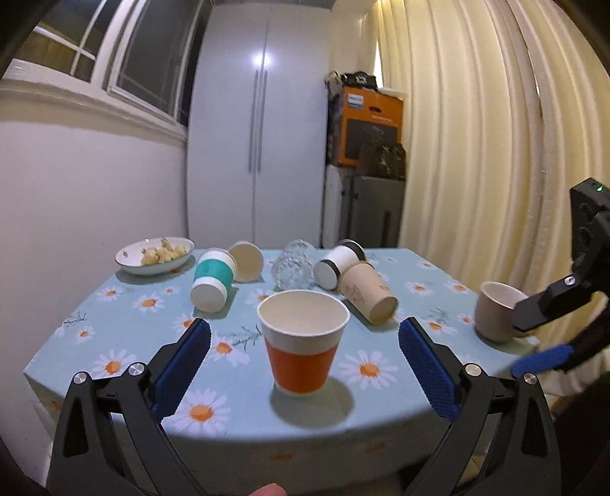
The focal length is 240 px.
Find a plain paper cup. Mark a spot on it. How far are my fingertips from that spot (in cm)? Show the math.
Where the fingertips would meet: at (305, 316), depth ≈ 13.1 cm
Plain paper cup: at (247, 261), depth ≈ 43.1 cm
Ahead = object depth - fingertip depth = 43.1 - 13.1 = 30.0 cm
Right of the fingertips ≈ -11.0 cm
Down from the fingertips ≈ -2.3 cm
Total distance = √(ahead² + right² + down²) = √(30.0² + (-11.0)² + (-2.3)²) = 32.0 cm
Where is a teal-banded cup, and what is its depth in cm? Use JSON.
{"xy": [213, 281], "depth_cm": 32.1}
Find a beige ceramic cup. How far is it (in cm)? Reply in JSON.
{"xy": [495, 314], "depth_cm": 24.8}
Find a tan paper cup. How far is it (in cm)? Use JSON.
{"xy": [368, 291], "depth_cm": 32.8}
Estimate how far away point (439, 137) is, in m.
1.009
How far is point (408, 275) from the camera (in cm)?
50.6
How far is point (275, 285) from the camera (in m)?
0.435
